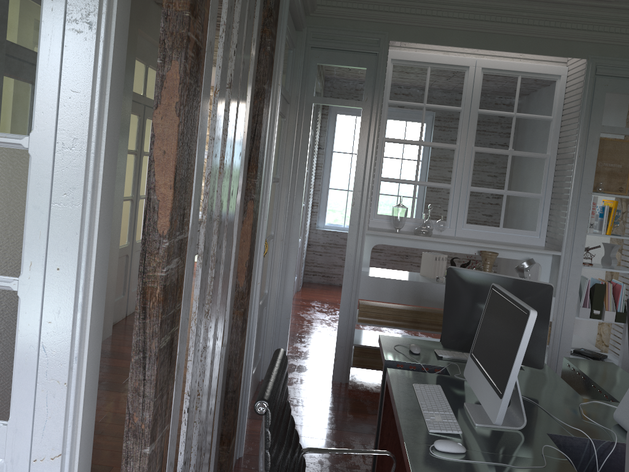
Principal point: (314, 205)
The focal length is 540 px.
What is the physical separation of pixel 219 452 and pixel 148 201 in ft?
6.00

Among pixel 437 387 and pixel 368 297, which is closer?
pixel 437 387

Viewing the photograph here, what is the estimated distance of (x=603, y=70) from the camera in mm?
4017

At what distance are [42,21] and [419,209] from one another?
342 cm

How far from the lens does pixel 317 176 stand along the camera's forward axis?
7.96 metres

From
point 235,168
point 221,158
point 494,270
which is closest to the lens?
point 221,158

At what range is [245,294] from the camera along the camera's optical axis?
264cm

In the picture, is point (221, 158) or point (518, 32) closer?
point (221, 158)

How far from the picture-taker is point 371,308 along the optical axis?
167 inches

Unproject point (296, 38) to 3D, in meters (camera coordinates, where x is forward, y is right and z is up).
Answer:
(3.97, -0.13, 1.22)

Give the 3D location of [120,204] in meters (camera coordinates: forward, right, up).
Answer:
(4.67, -1.66, 0.01)

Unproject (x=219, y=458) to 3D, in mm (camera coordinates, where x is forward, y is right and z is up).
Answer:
(2679, -467, -1243)

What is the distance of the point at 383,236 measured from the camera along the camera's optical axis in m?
4.38

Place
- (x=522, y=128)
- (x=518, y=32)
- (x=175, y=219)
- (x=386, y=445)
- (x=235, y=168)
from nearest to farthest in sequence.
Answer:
(x=175, y=219) → (x=235, y=168) → (x=386, y=445) → (x=518, y=32) → (x=522, y=128)

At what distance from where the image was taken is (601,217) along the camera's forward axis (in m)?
4.23

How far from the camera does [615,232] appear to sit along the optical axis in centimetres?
471

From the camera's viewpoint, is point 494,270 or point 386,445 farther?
point 494,270

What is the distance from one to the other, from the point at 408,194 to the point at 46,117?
10.9ft

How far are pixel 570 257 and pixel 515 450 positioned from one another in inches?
103

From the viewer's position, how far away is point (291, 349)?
4.92 meters

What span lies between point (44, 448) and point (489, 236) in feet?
12.0

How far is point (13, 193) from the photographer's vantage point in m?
1.64

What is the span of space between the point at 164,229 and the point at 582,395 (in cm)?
243
